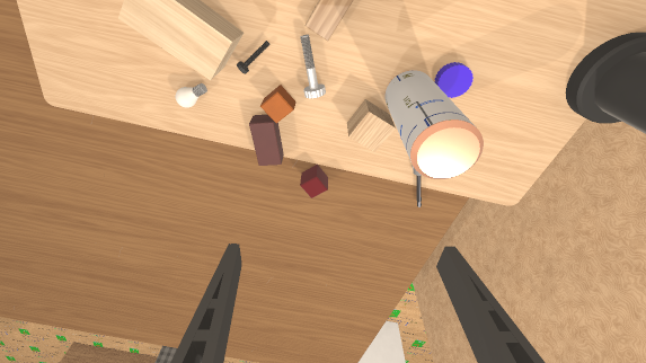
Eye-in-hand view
The bolt at (256, 54) sits on which side of the fingers, left or right?
left
how much further does the gripper need to advance to be level with the bolt at (311, 70)
approximately 22.9 centimeters
How far forward of the tool tip is the cube at (370, 125), along the tool axis?
approximately 20.3 centimeters
hey which is nearer the gripper tips, the can or the block at (313, 180)?
the can
What is the remaining forward travel for the fingers to reach the block at (266, 140)?
approximately 22.3 centimeters
Looking at the image, does the cube at (277, 104) sit to the right of the end effector? Return a boolean.
false
